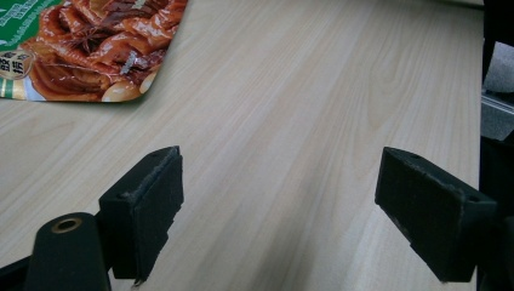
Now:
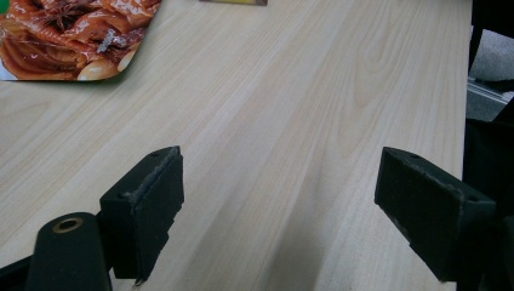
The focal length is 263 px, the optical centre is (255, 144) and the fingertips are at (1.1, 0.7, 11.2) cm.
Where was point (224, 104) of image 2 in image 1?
[242, 125]
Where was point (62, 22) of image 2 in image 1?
[87, 45]
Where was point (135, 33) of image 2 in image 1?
[155, 55]
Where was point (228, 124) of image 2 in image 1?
[246, 144]
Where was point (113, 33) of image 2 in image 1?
[135, 55]
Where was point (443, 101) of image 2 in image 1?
[457, 122]
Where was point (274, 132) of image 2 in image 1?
[290, 153]
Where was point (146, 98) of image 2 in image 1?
[166, 119]
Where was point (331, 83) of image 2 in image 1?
[345, 103]
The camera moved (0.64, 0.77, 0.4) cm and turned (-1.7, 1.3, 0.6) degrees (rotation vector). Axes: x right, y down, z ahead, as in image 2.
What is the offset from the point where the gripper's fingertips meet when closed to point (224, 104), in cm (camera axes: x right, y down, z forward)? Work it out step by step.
In image 1: (242, 125)
Lens distortion: small
Corrected for the turn = (242, 125) rotated by (1.7, -1.3, -0.6) degrees = (236, 117)
Parallax in y = 117 − 104 = 13 px
Pixels from centre = 117 − 144 = -27 px
Depth = (focal length × move down − pixels from centre × move ahead) ÷ parallax = (263 × 0.77 − (-27) × 0.4) ÷ 13 = (202.51 − (-10.8)) ÷ 13 = 213.31 ÷ 13 = 16.4 cm
Right of the camera = (x − centre x) × depth ÷ focal length = (224 − 255) × 16.4 ÷ 263 = -1.9 cm
Down from the camera = (y − centre y) × depth ÷ focal length = (104 − 144) × 16.4 ÷ 263 = -2.5 cm
From the fingertips = (right, down, depth) − fingertips = (-1.9, -2.5, 16.4) − (1.1, 0.7, 11.2) = (-3.0, -3.2, 5.2) cm
If I closed now, would that point be between the fingertips? no
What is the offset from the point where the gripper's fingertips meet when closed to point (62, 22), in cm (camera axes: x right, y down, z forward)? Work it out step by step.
In image 1: (87, 45)
Lens distortion: small
Corrected for the turn = (87, 45) rotated by (1.7, -1.3, -0.6) degrees = (75, 36)
Parallax in y = 36 − 22 = 14 px
Pixels from centre = 36 − 144 = -108 px
Depth = (focal length × move down − pixels from centre × move ahead) ÷ parallax = (263 × 0.77 − (-108) × 0.4) ÷ 14 = (202.51 − (-43.2)) ÷ 14 = 245.71 ÷ 14 = 17.6 cm
Right of the camera ≈ -13.1 cm
Down from the camera ≈ -8.3 cm
From the fingertips = (right, down, depth) − fingertips = (-13.1, -8.3, 17.6) − (1.1, 0.7, 11.2) = (-14.2, -9.0, 6.4) cm
If I closed now, would that point be between the fingertips? no
